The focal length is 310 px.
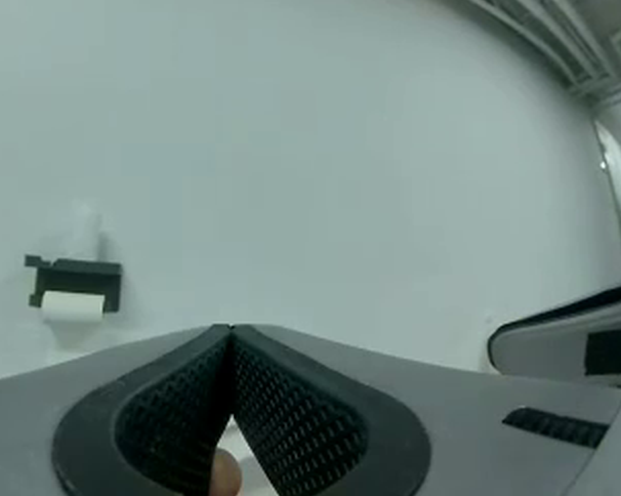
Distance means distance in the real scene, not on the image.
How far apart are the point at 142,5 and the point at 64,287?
0.76m

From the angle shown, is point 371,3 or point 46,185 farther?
point 371,3

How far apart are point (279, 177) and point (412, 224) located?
1.519 ft

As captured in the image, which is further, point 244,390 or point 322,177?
point 322,177

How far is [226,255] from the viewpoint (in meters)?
0.66

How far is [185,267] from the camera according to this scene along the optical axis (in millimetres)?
610

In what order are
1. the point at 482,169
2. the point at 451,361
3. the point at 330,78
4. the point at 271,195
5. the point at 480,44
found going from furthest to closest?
the point at 480,44 → the point at 482,169 → the point at 451,361 → the point at 330,78 → the point at 271,195

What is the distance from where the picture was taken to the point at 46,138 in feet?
1.50

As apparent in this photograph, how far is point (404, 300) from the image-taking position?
0.92m

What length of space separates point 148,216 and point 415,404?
24.43 inches

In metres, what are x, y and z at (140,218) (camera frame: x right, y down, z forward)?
(-0.342, -0.050, 0.565)

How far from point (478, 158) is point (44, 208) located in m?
1.50

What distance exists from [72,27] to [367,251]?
0.98 m

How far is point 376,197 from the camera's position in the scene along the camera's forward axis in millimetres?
911

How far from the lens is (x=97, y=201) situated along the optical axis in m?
0.52

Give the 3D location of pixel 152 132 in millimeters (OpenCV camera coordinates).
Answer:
(-345, -251, 588)

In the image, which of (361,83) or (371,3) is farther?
(371,3)

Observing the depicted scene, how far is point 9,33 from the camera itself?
1.273ft

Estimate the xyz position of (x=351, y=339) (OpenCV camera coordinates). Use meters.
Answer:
(0.105, 0.229, 0.811)

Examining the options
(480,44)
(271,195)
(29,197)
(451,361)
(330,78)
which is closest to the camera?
(29,197)

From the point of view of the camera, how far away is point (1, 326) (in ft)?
1.33

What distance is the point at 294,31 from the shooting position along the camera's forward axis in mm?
841

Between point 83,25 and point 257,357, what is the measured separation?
879mm
